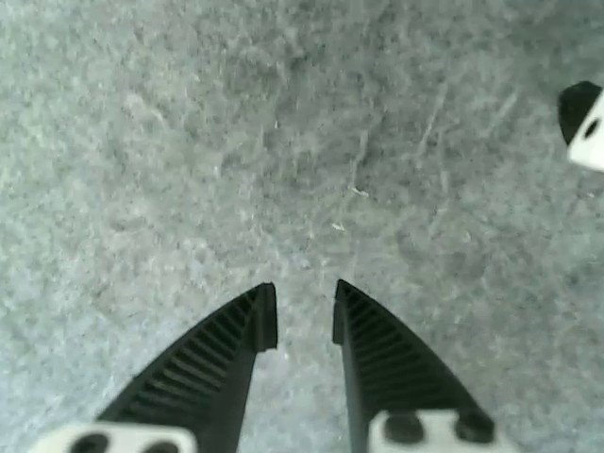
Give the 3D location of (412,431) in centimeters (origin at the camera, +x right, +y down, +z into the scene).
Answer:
(1.9, 3.4, 7.2)

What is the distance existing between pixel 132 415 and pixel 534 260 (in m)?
0.150

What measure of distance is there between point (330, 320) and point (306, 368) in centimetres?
2.4

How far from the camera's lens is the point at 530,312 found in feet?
0.558

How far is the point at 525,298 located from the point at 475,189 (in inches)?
1.95

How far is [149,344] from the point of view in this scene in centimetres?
18.0

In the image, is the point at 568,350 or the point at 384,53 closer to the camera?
the point at 384,53

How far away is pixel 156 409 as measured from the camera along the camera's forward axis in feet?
0.267

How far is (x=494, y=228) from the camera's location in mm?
162

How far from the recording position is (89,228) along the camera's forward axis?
0.549ft

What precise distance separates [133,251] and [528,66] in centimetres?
16.0

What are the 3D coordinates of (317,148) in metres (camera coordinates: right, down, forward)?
(0.006, -0.029, 0.157)

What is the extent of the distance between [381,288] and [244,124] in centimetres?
8.3

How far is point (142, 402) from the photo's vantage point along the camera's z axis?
83 mm

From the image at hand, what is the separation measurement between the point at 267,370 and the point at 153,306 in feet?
0.179

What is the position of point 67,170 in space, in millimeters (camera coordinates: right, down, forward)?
(-88, -22, 161)

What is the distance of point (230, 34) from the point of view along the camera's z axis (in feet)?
0.484

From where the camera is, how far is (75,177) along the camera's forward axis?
16.2cm

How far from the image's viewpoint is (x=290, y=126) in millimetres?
155

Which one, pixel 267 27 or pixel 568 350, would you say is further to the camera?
pixel 568 350
